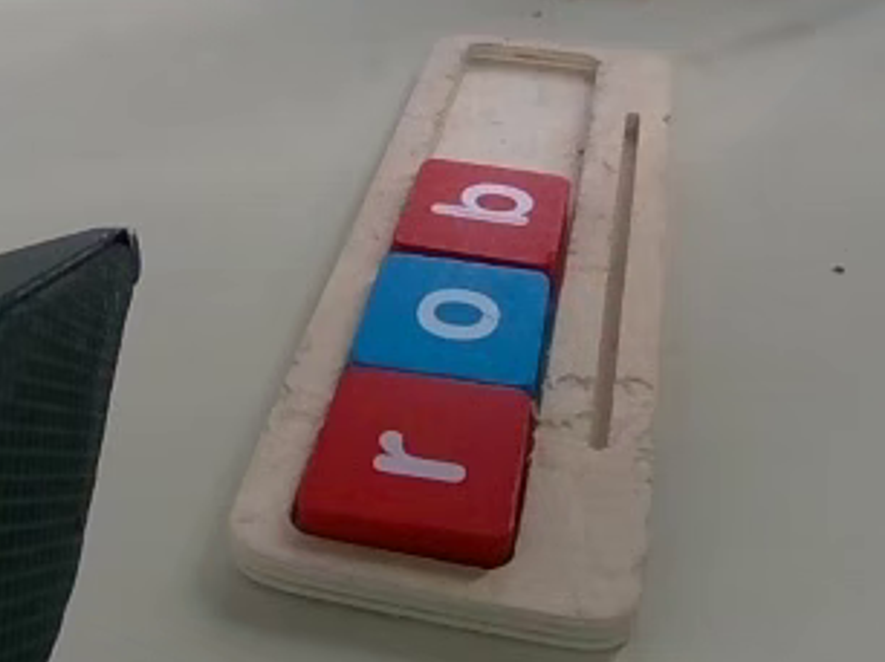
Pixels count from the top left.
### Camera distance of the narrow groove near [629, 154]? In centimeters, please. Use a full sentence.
The estimated depth of the narrow groove near [629, 154] from the camera is 27.1 cm.

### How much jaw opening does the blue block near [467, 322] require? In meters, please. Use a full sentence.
A grasp on the blue block near [467, 322] requires a jaw opening of about 0.032 m.

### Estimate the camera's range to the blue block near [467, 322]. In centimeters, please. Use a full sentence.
The camera is separated from the blue block near [467, 322] by 20.5 cm.

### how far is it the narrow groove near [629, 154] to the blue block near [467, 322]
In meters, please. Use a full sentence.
As the crow flies, the narrow groove near [629, 154] to the blue block near [467, 322] is 0.084 m.

